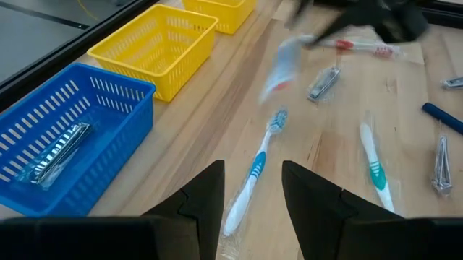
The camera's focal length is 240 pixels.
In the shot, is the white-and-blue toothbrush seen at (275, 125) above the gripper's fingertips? Yes.
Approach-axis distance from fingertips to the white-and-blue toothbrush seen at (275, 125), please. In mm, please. Approximately 169 millimetres.
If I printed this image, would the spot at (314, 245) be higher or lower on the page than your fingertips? Lower.
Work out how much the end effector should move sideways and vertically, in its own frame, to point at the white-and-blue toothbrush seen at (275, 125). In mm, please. Right 40 millimetres, down 32 millimetres.
